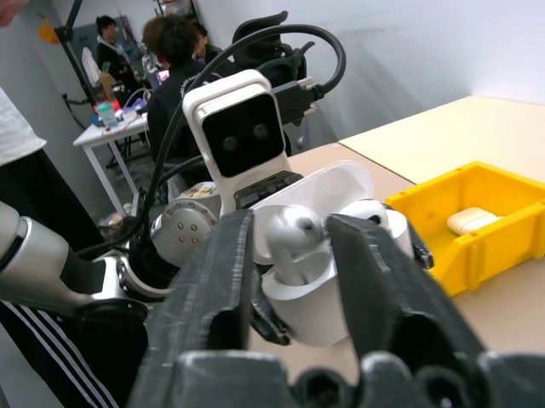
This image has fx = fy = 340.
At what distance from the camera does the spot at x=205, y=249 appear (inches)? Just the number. 2.8
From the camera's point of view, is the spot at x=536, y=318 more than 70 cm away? No.
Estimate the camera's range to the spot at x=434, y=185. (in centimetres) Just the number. 39.0
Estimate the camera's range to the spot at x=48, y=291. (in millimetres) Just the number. 280
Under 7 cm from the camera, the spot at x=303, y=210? No.
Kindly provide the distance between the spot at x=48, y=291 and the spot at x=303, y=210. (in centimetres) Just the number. 25.9
